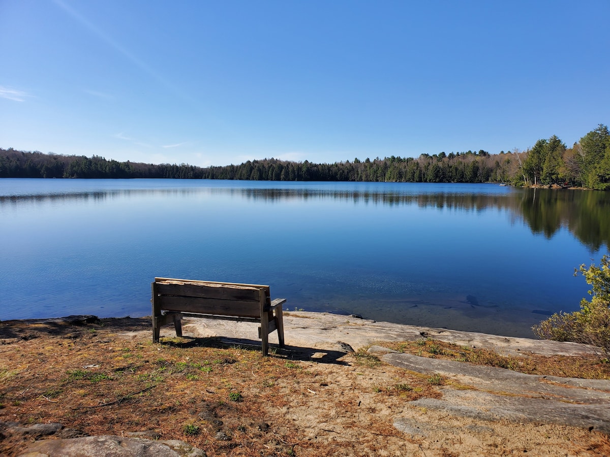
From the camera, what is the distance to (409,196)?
235 ft

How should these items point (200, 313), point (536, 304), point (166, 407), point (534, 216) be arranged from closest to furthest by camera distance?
point (166, 407)
point (200, 313)
point (536, 304)
point (534, 216)

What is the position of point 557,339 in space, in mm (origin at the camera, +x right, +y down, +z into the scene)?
(6370, 2803, 8961)

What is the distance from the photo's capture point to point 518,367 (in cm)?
619

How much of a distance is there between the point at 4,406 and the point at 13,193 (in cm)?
7424

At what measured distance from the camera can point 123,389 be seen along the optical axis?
488 centimetres

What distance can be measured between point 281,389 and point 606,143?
103 meters

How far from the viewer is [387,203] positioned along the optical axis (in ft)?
176

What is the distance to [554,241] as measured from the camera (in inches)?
985

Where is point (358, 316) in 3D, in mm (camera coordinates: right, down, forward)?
(1708, 2835, 11414)

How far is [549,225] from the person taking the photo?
1258 inches

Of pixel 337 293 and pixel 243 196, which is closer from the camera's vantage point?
pixel 337 293

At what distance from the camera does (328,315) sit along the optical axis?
36.4 ft

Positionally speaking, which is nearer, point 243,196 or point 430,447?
point 430,447

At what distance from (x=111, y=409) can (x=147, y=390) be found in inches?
22.8

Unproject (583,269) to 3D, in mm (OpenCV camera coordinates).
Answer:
(7061, 1036, 8992)

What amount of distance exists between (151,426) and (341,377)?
109 inches

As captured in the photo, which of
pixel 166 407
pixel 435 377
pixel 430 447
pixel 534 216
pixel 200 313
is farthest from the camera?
pixel 534 216

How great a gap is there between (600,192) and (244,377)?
9232 cm

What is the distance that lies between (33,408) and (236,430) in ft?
8.07

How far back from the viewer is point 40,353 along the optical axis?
621 cm

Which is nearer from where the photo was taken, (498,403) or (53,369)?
(498,403)

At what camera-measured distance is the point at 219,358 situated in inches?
247
